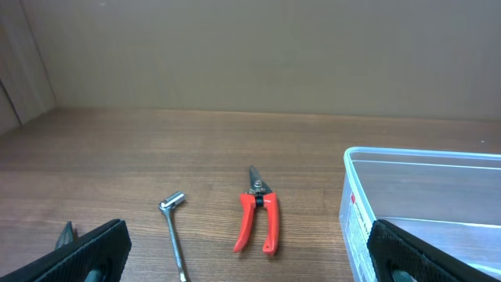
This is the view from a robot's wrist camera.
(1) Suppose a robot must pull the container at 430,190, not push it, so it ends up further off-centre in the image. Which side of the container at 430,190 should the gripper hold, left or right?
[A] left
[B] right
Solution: [B]
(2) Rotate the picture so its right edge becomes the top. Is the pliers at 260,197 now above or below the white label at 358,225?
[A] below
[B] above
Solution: [A]
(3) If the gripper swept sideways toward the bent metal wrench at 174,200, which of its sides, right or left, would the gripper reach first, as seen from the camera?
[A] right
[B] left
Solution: [A]
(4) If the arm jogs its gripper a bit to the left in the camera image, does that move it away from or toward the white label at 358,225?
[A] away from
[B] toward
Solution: [A]
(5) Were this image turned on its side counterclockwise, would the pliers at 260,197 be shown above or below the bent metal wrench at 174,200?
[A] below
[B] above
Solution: [B]
